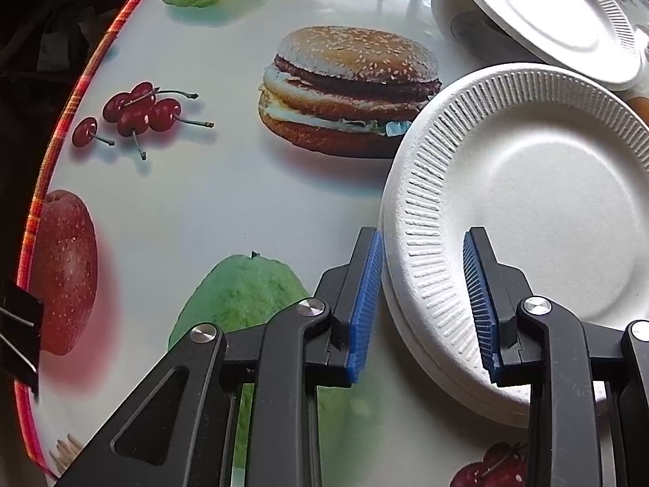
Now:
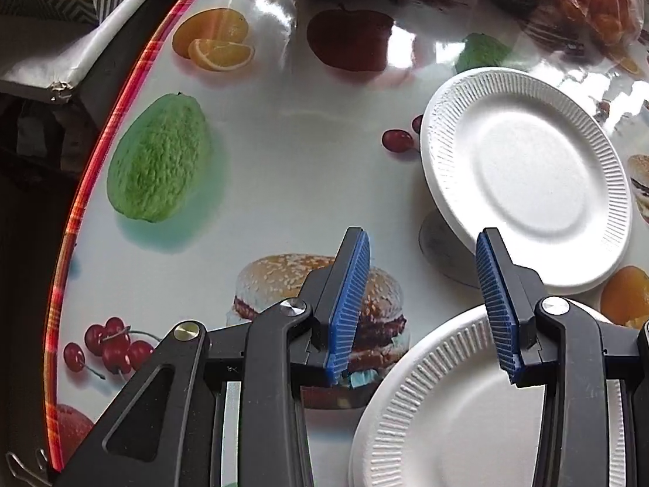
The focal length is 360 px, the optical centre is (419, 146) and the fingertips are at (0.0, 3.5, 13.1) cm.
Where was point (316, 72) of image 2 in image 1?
out of view
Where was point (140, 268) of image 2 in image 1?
[182, 39]
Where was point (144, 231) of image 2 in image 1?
[193, 14]
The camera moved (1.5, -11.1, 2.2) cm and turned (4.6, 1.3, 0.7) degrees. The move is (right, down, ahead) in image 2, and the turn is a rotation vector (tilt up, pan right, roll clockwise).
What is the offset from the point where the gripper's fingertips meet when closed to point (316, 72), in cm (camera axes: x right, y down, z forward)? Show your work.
Same point in image 1: out of view, so can't triangulate
Depth by eye ≈ 25.2 cm
Right of the camera ≈ -7.5 cm
Down from the camera ≈ -5.4 cm
From the fingertips = (right, down, depth) - fingertips = (-7.5, -5.4, 25.2) - (0.0, 3.5, 13.1) = (-7.5, -8.9, 12.1) cm
Is that point where the fingertips would close? no
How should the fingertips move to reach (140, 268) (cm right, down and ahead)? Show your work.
Same point in image 1: (182, 39)
Lens distortion: too large to triangulate
Depth by eye ≈ 14.5 cm
Right of the camera ≈ -15.3 cm
Down from the camera ≈ 6.7 cm
From the fingertips = (right, down, depth) - fingertips = (-15.3, 6.7, 14.5) - (0.0, 3.5, 13.1) = (-15.3, 3.2, 1.4) cm
Is that point where the fingertips would close? no
